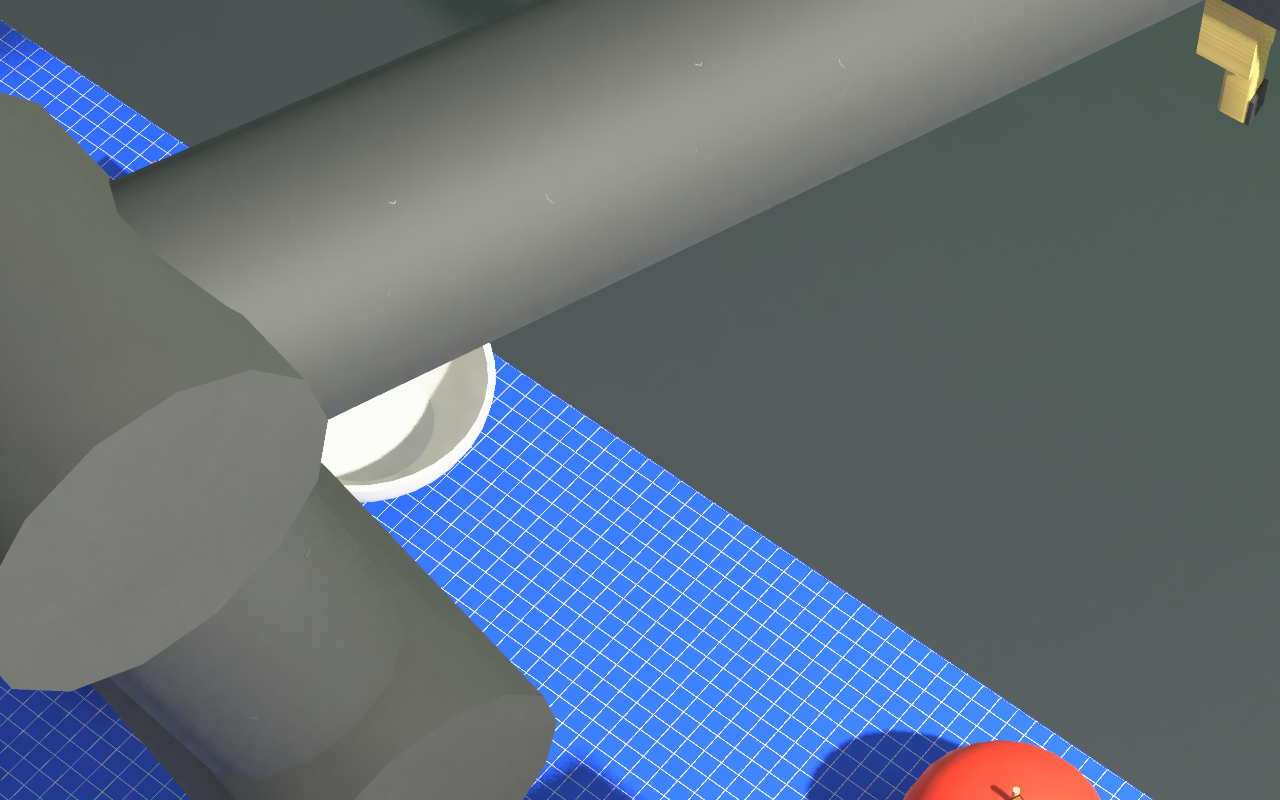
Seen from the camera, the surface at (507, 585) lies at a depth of 1.3 m.
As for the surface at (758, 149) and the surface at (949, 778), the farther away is the surface at (949, 778).
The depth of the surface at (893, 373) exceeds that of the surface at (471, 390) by 0.8 m.
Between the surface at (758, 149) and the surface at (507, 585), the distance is 0.4 m.
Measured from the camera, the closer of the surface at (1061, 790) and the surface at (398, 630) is the surface at (398, 630).
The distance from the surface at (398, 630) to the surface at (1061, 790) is 0.3 m.
